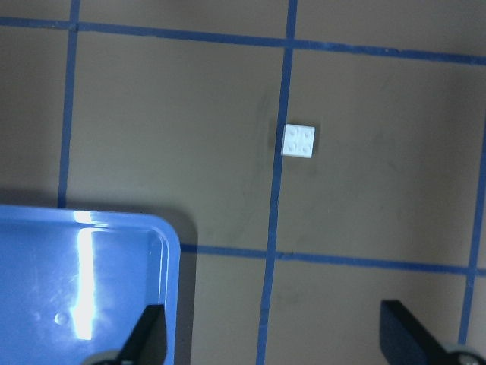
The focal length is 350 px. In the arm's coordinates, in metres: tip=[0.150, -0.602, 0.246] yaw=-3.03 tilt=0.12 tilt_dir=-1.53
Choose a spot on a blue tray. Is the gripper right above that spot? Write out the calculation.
Blue tray: pixel (171, 251)
Going straight down, the gripper lands at: (254, 233)
Gap right in the image ≈ -0.089 m
Gap up in the image ≈ -0.012 m
Image right, in the arm's axes = (cos(yaw), sin(yaw)) = (cos(-3.03), sin(-3.03)) = (-0.994, -0.111)
Image up, in the arm's axes = (-sin(yaw), cos(yaw)) = (0.111, -0.994)
Move = gap right × image right + gap up × image up = -0.089 × (-0.994, -0.111) + (-0.012) × (0.111, -0.994) = (0.087, 0.022) m
Goal = tip + move = (0.150, -0.602) + (0.087, 0.022) = (0.237, -0.580) m
Distance to move = √(0.087² + 0.022²) = 0.090 m
Lined up (within 0.02 m)? 0.090 ≥ 0.02, so no
